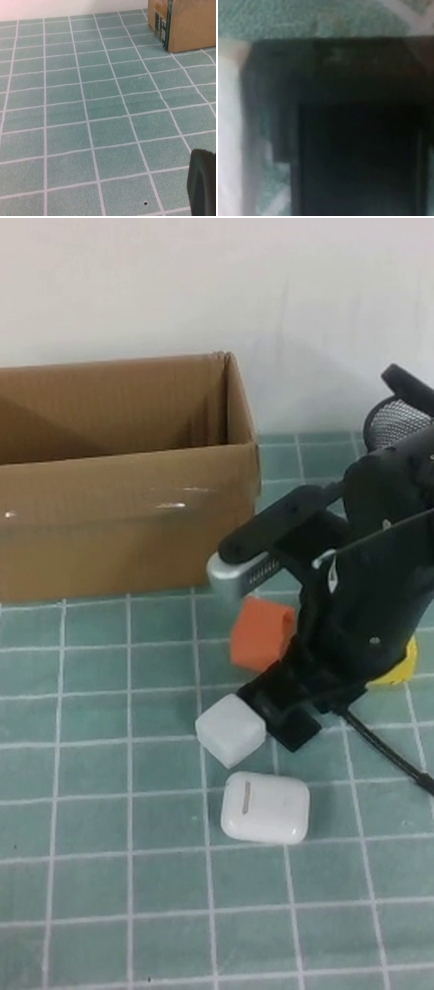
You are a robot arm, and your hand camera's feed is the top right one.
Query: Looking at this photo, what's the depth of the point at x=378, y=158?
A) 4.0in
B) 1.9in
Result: A
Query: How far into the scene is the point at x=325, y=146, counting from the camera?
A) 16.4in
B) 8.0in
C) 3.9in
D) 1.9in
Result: C
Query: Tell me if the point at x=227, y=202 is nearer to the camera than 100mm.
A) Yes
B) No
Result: A
